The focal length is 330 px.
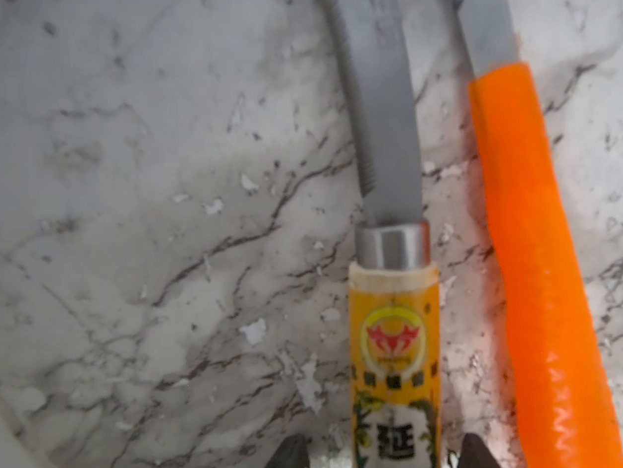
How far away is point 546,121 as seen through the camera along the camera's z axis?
0.252 feet

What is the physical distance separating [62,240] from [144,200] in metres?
0.02

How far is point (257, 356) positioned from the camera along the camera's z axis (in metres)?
0.09

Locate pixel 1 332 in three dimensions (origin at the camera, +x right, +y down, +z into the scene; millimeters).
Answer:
(-77, 24, 99)

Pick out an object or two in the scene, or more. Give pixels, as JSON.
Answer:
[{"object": "label-wrapped wooden sickle handle", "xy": [395, 369]}]

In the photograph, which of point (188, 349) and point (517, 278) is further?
point (188, 349)

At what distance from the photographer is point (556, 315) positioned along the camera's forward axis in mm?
65

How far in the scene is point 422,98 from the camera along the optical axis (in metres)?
0.08

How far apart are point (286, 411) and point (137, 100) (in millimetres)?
83

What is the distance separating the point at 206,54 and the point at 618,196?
10.9 centimetres

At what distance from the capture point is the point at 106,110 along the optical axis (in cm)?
8.8

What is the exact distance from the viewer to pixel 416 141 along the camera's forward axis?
2.77 inches

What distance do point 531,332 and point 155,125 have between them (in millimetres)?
98

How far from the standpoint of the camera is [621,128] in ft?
0.25

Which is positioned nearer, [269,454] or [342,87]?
[342,87]

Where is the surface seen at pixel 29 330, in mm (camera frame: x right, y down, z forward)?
(-70, 23, 98)

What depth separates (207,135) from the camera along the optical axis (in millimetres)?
87
